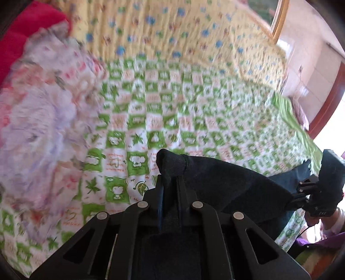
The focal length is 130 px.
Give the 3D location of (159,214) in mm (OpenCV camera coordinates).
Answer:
(-6, 42, 72)

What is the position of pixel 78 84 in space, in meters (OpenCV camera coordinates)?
(-0.204, -0.135, 0.223)

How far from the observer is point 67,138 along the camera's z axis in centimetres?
19.6

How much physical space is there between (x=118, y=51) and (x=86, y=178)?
14.72 inches

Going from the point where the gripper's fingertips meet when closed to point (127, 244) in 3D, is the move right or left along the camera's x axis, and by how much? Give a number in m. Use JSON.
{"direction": "left", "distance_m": 0.018}

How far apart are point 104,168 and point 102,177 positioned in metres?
0.017

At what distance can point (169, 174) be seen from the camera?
11.5 centimetres

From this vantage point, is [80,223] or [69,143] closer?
[80,223]

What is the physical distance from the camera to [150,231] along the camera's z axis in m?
0.062

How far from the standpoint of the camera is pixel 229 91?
460 mm

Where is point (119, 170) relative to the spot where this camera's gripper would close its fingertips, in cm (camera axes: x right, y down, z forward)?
(-8.3, 0.8, 7.6)

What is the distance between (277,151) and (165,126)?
0.420 metres

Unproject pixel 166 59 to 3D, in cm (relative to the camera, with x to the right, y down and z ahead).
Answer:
(-1.2, -30.6, 40.8)

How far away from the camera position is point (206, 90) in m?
0.424

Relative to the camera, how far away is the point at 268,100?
22.45 inches

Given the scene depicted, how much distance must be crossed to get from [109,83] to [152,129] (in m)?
0.193

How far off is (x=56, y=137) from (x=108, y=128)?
0.357ft

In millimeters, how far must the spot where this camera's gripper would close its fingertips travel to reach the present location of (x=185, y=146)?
153

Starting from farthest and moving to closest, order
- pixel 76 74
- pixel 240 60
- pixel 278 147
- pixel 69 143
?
pixel 240 60 → pixel 278 147 → pixel 76 74 → pixel 69 143

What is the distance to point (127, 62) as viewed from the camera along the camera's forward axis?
0.345m

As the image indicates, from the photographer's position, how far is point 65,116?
19.7 cm

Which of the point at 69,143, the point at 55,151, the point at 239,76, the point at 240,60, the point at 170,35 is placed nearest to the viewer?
the point at 55,151

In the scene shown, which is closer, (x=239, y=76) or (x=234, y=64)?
(x=234, y=64)

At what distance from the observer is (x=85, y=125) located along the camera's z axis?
23.0 cm

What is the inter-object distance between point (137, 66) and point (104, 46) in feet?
0.438

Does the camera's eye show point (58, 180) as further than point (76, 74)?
No

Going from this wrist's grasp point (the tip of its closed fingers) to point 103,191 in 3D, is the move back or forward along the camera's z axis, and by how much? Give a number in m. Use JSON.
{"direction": "forward", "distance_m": 0.045}
